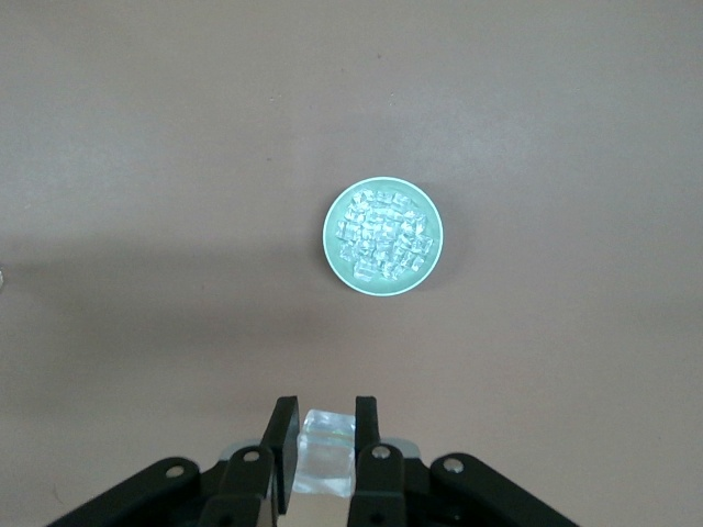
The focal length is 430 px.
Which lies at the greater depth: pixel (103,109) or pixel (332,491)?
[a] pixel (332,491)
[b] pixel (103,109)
b
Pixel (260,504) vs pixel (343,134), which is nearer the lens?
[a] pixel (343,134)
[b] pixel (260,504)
b
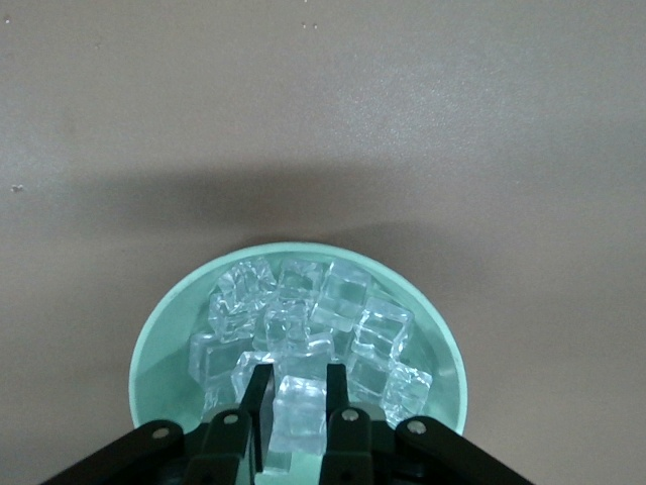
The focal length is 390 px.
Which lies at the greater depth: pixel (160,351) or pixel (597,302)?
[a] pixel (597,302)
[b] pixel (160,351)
a
